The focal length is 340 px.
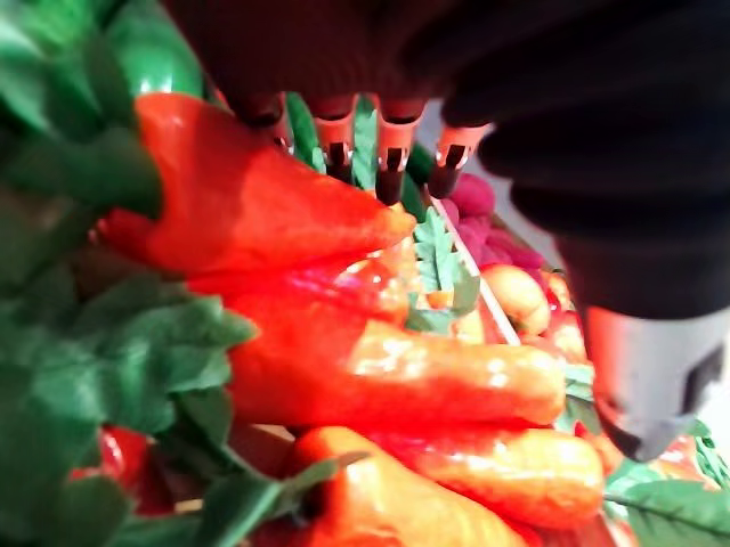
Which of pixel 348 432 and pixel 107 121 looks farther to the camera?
pixel 348 432

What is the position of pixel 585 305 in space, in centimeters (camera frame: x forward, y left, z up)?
(7.6, -4.6, -0.5)

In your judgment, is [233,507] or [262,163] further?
[262,163]

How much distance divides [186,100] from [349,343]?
7.7 cm

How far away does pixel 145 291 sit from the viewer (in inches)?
2.92

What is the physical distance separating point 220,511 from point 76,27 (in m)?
0.094

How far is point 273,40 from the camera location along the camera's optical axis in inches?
2.44

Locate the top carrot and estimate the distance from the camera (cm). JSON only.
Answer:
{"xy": [250, 194], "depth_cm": 9.5}

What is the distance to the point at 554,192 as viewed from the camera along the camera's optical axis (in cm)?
6.1

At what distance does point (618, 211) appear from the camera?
2.23 inches

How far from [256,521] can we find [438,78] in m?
0.086

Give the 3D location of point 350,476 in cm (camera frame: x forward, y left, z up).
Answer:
(7.8, 0.5, -4.4)

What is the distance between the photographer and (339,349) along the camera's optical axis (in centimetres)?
10.2

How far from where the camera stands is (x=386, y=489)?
0.080 m

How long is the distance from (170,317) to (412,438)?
0.073m

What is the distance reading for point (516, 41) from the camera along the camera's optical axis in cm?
4.9

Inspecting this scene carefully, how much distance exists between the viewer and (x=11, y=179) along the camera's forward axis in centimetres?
5.6

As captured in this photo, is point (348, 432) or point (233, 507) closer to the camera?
point (233, 507)
